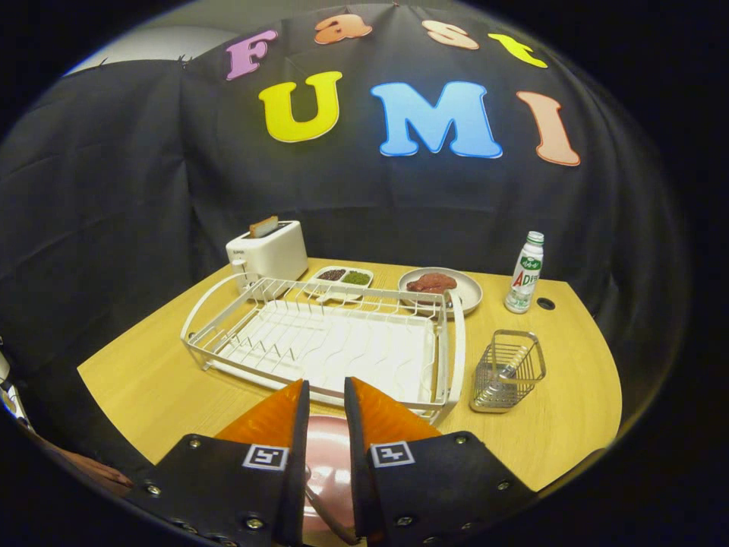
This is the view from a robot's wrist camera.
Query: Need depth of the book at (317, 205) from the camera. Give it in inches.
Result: book not found
Query: Depth estimate for the glossy pink plate, please. Give it in inches.
Result: 7.8 in
Query: Point to the table, then give the depth in inches.
Result: (153, 380), 11.7 in
Query: Give me the depth of the white bottle. Give it in inches.
Result: 17.9 in
